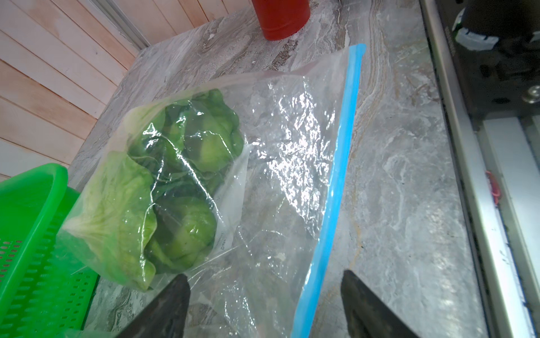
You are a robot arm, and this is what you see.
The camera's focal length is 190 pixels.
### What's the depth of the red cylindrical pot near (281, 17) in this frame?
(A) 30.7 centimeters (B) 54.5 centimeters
(A) 30.7 centimeters

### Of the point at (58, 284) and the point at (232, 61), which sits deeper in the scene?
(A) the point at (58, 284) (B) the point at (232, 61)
(B) the point at (232, 61)

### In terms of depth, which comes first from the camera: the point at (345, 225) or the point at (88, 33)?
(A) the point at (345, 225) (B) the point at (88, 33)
(A) the point at (345, 225)

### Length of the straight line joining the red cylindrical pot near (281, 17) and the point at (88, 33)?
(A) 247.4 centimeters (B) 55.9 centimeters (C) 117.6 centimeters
(B) 55.9 centimeters

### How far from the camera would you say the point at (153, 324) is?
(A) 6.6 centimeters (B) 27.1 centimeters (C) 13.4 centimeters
(A) 6.6 centimeters

